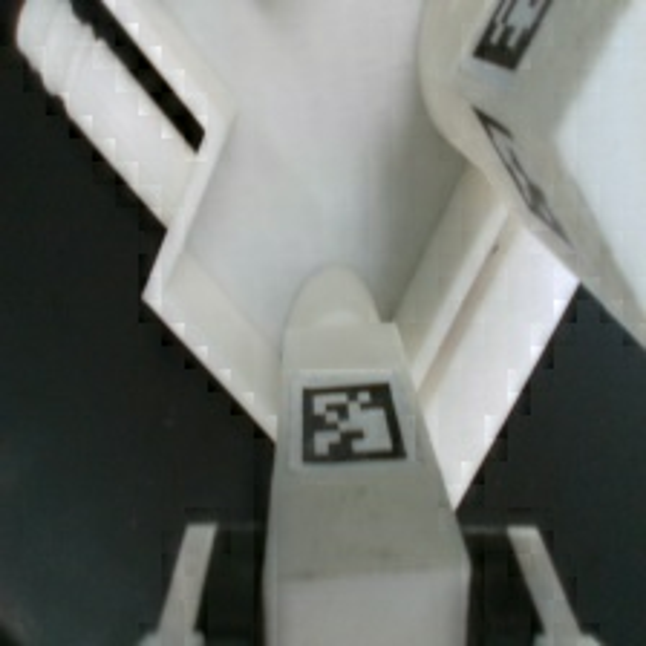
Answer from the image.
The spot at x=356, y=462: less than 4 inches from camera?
Yes

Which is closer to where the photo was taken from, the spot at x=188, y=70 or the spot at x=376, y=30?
The spot at x=188, y=70

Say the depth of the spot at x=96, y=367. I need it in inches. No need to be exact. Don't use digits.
Six inches

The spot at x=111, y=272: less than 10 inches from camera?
Yes

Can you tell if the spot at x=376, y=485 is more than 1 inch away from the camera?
Yes

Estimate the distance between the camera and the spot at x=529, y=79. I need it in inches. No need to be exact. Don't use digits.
Three inches

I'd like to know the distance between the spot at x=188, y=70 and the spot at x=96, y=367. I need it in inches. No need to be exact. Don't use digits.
Three inches

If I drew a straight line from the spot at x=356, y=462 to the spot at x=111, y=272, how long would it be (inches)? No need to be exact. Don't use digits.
Four inches

